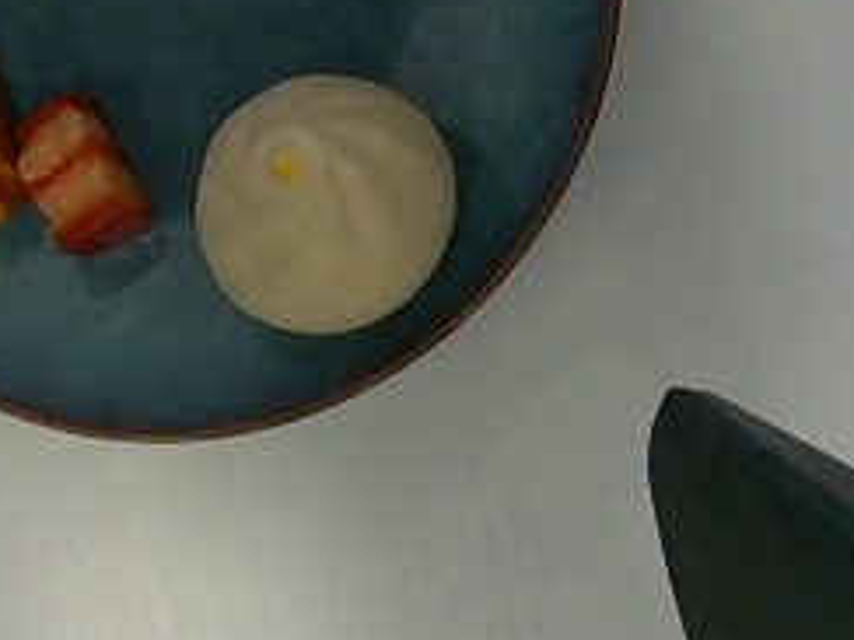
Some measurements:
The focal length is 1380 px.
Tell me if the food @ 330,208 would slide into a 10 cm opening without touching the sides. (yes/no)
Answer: yes
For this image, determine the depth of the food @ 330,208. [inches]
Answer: It's 11.3 in away.
